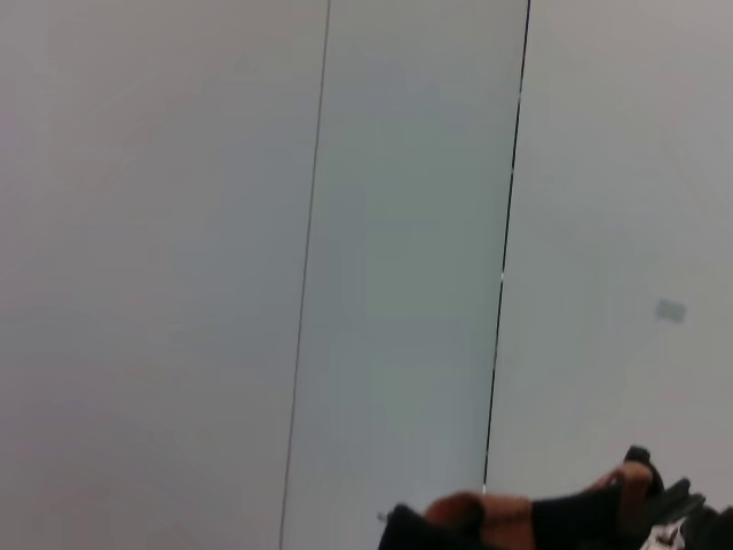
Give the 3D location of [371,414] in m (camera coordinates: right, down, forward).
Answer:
(0.012, 0.131, 0.672)

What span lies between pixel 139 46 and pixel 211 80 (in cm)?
5.9

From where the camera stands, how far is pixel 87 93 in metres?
0.391

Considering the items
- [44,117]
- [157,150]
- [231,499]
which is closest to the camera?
[44,117]

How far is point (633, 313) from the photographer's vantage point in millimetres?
808

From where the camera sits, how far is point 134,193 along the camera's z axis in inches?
16.64

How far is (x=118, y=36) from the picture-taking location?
0.404 meters

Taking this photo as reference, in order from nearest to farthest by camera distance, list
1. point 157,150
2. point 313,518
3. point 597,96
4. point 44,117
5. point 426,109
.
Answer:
point 44,117, point 157,150, point 313,518, point 426,109, point 597,96

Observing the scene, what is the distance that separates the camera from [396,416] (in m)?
0.713

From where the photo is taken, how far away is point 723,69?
0.767 metres

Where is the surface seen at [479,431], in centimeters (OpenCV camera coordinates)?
(15.3, 19.5, 88.8)

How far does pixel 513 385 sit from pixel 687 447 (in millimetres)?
204

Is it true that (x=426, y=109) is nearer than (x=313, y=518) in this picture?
No

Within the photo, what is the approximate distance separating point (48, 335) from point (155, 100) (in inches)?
6.05

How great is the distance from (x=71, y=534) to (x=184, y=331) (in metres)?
0.136

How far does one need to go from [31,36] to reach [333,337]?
338 millimetres

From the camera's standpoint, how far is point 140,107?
1.380 feet

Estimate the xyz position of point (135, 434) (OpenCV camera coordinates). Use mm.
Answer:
(-139, 98, 439)

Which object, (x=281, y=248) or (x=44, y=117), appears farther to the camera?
(x=281, y=248)

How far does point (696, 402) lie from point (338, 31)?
549 mm

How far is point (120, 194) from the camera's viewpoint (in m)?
0.414

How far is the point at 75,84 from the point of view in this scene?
1.262ft

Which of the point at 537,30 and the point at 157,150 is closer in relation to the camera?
the point at 157,150
